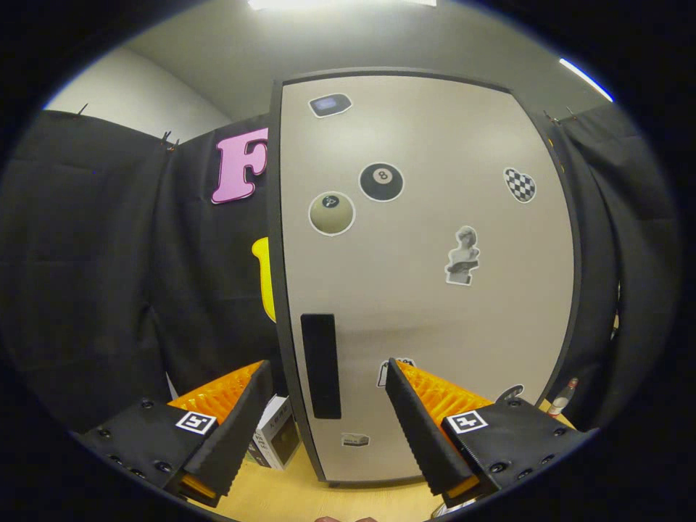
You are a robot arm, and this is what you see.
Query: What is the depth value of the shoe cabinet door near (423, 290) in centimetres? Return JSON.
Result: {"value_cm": 21.4}
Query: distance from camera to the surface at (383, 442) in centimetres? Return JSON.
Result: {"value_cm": 21.4}
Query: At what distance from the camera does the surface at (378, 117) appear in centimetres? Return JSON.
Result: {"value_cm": 21.6}
